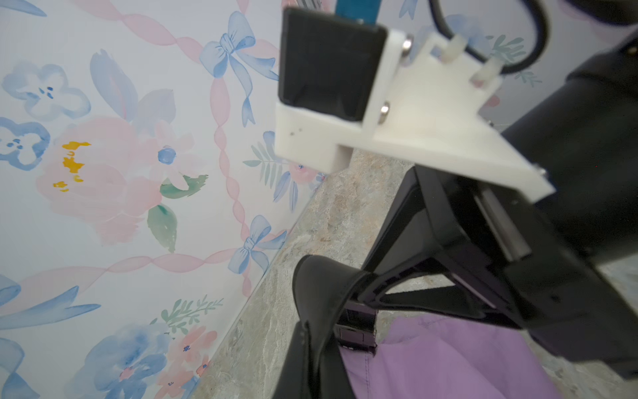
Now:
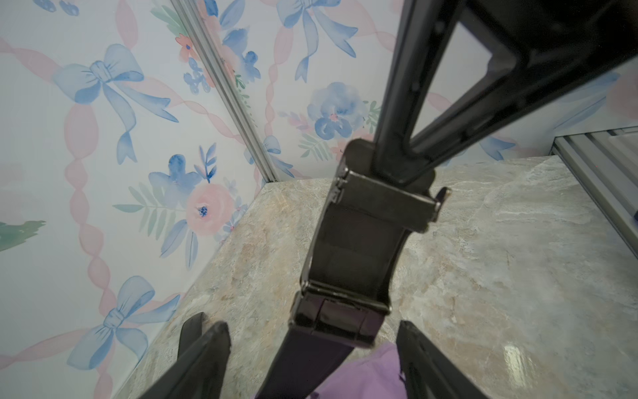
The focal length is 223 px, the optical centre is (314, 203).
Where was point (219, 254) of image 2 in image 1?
[314, 201]
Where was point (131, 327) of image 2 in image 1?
[259, 250]
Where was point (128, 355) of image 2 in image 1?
[258, 269]
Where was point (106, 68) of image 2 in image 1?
[230, 39]
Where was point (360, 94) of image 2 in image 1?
[482, 29]
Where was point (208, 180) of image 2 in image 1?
hidden
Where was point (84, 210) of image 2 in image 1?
[226, 166]
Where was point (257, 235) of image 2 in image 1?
[348, 188]
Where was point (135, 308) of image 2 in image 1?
[260, 238]
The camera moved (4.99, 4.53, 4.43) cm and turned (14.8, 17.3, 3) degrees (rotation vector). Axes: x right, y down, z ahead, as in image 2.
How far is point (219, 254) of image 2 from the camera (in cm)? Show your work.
In image 1: (314, 201)
Lens distortion: small
With the camera's turn undone = (314, 201) rotated by (-14.8, -17.3, -3) degrees = (245, 263)
Shift in x = 245 - 219 = 26 px
Pixels from centre = 245 - 314 = -69 px
Depth = (focal length * move right - pixels from centre * move ahead) / shift = (223 * 4.99 - (-69) * 4.43) / 26 = (1112.77 - (-305.67)) / 26 = 1418.44 / 26 = 54.6 cm
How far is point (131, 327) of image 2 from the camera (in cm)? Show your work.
In image 1: (259, 250)
Lens distortion: small, but non-square pixels can throw off triangulation
Estimated depth ≈ 41.7 cm
